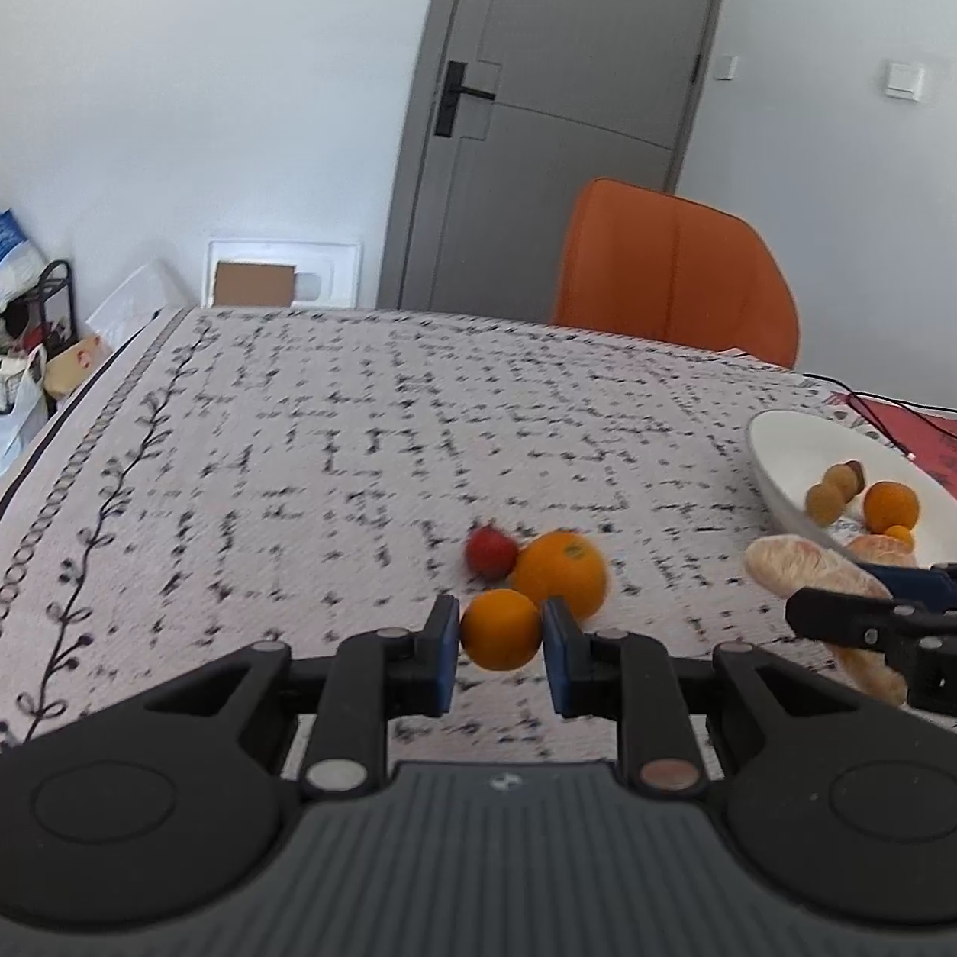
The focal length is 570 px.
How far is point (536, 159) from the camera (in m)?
1.507
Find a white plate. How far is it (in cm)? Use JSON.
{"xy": [791, 449], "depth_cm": 36.9}
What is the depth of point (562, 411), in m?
0.379
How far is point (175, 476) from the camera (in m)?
0.243
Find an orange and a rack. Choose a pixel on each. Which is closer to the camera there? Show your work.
Orange: at (558, 562), depth ≈ 21.3 cm
Rack: at (58, 276), depth ≈ 123.9 cm
Compare the depths: 21.3 < 123.9
Closer to the camera: orange
